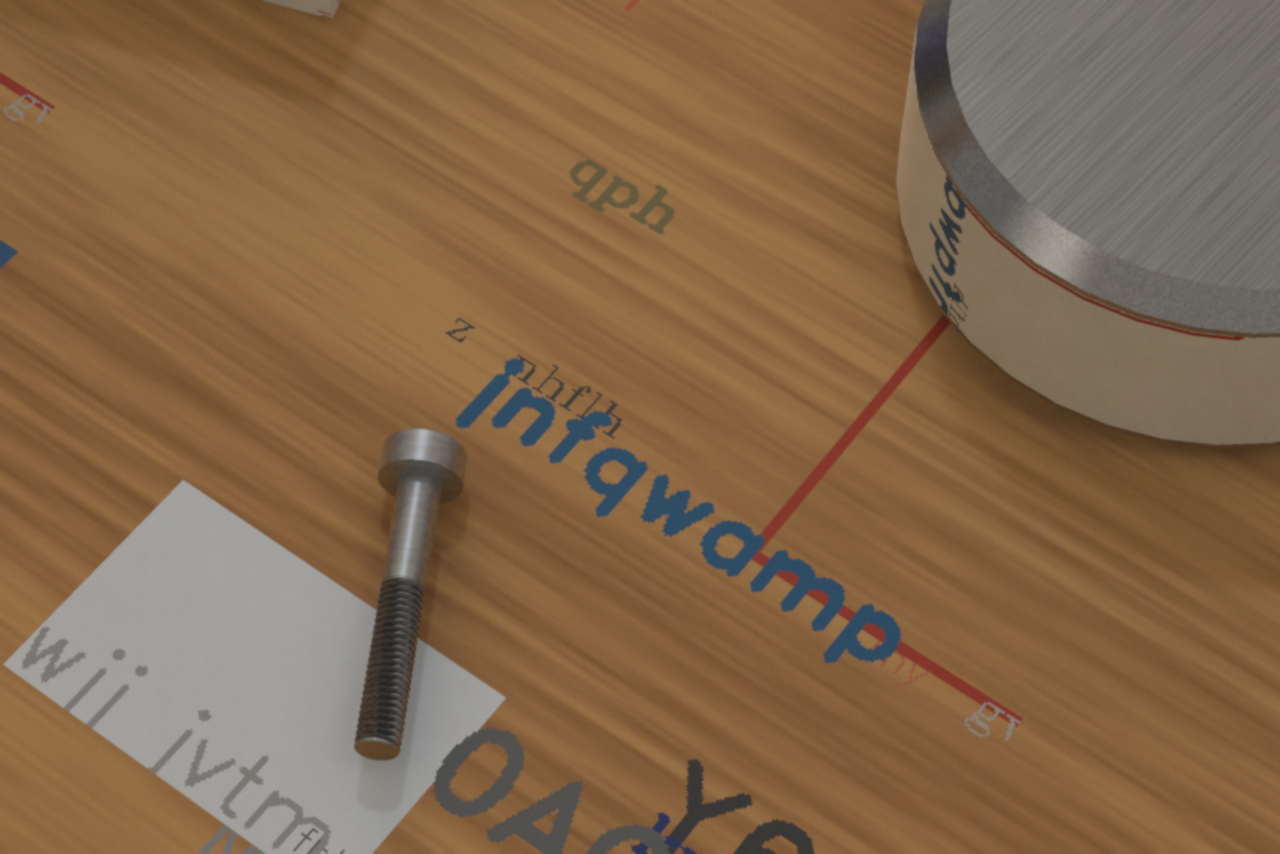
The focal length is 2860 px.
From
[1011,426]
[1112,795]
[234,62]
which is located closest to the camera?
[1112,795]

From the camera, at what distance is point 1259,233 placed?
36.5 centimetres

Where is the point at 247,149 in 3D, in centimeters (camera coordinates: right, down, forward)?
(-5.7, -4.0, 41.5)

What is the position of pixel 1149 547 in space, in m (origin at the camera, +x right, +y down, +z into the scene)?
(0.068, 0.016, 0.381)

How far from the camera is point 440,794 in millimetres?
360

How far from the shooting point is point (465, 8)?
16.95 inches

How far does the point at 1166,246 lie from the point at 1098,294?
1.1cm

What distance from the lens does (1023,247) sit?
1.209 ft

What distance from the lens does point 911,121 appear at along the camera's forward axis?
0.389 meters

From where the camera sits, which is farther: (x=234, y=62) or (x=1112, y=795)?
(x=234, y=62)

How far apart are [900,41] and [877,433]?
0.230ft

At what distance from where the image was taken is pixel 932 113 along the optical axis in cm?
37.9

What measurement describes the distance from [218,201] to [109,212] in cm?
1.6

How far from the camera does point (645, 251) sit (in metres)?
0.406

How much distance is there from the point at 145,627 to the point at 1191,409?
140 millimetres

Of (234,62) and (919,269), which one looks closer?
(919,269)

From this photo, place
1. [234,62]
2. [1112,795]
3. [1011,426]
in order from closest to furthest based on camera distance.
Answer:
[1112,795] → [1011,426] → [234,62]

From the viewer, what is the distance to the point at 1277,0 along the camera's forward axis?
15.23 inches

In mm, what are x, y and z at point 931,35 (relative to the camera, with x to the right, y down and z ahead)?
(39, -53, 385)

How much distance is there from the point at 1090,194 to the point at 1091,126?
0.011 metres

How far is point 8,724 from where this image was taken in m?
0.365
